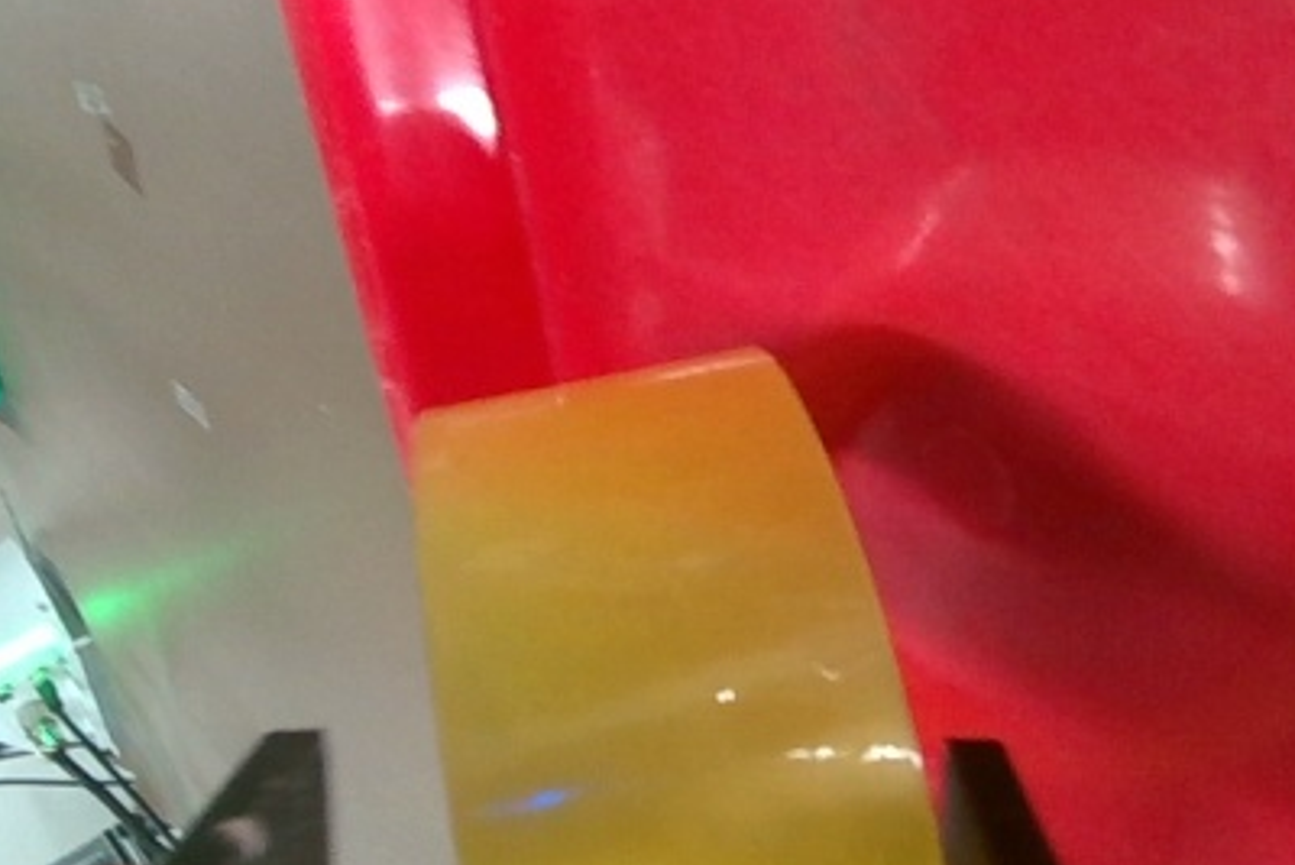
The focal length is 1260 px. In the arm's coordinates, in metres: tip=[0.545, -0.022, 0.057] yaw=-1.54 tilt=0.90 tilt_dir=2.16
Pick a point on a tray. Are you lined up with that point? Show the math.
Tray: pixel (1141, 8)
Where the gripper would land if lowered vertically: (930, 569)
Gap right in the image: about 0.020 m
Gap up in the image: about 0.095 m
Image right, in the arm's axes = (cos(yaw), sin(yaw)) = (cos(-1.54), sin(-1.54)) = (0.031, -1.000)
Image up, in the arm's axes = (-sin(yaw), cos(yaw)) = (1.000, 0.031)
Move = gap right * image right + gap up * image up = 0.020 * (0.031, -1.000) + 0.095 * (1.000, 0.031) = (0.096, -0.017) m
New position = tip + move = (0.545, -0.022) + (0.096, -0.017) = (0.641, -0.039) m
Distance to move = sqrt(0.096^2 + (-0.017)^2) = 0.097 m
Lined up (within 0.02 m)? 0.097 >= 0.02, so no
